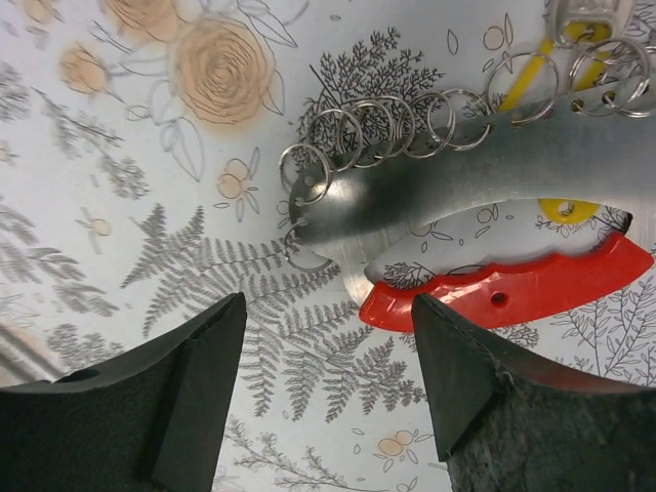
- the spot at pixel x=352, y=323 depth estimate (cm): 18.6
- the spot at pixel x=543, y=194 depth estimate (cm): 15.5
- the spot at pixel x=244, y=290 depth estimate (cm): 18.7
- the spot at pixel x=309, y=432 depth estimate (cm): 21.3
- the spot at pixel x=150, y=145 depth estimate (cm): 16.7
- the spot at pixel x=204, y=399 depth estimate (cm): 10.2
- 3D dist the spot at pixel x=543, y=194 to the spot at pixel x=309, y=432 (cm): 16.2
